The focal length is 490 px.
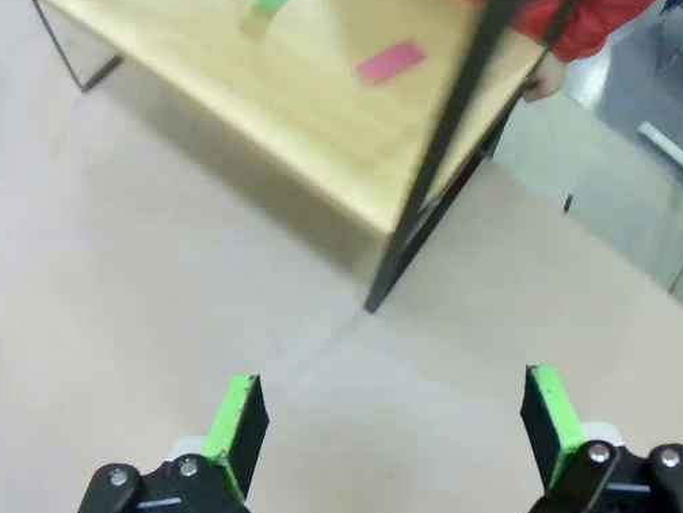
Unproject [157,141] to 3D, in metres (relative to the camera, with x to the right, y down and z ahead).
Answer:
(-0.189, -0.115, 0.466)

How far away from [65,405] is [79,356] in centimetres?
4.7

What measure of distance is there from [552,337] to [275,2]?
0.37 meters

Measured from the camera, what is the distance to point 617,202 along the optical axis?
1468 millimetres

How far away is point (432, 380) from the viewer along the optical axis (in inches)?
15.96

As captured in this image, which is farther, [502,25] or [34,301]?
[34,301]

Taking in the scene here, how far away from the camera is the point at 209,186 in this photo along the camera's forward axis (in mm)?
453

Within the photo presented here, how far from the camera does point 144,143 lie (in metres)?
0.46

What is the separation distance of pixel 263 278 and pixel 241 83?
18.4 cm

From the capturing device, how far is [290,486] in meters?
0.37

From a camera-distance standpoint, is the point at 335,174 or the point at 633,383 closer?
the point at 335,174

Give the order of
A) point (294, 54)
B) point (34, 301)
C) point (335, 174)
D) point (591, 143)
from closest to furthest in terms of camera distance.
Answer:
point (335, 174) → point (294, 54) → point (34, 301) → point (591, 143)

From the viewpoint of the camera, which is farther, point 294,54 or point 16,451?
point 16,451

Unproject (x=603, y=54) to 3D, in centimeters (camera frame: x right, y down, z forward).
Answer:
(109.1, -84.4, 171.7)

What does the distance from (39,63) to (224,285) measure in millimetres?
387

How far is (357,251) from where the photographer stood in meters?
0.44

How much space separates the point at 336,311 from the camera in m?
0.42

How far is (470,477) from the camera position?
0.38 meters

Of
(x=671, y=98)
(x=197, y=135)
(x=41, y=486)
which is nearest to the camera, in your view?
(x=41, y=486)

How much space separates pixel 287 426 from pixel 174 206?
8.88 inches

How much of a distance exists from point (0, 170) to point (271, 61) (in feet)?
1.20

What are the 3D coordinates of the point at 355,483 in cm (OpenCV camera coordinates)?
(1.0, 18.7, 37.4)

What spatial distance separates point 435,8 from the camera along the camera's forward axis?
327mm
